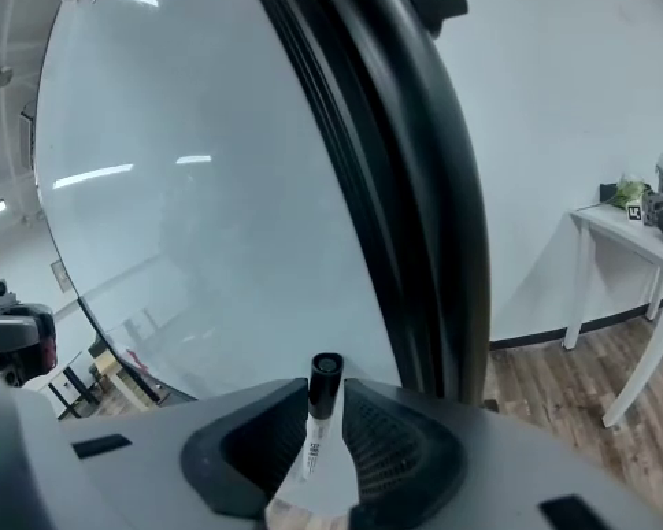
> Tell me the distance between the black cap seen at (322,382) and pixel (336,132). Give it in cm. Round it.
11
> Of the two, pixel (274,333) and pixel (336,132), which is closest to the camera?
pixel (336,132)
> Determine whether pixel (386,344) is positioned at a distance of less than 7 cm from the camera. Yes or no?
No.
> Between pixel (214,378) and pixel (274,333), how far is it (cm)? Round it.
15
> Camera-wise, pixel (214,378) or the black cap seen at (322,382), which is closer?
black cap seen at (322,382)
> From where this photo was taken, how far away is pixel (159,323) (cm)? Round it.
19
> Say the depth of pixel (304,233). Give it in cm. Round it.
9
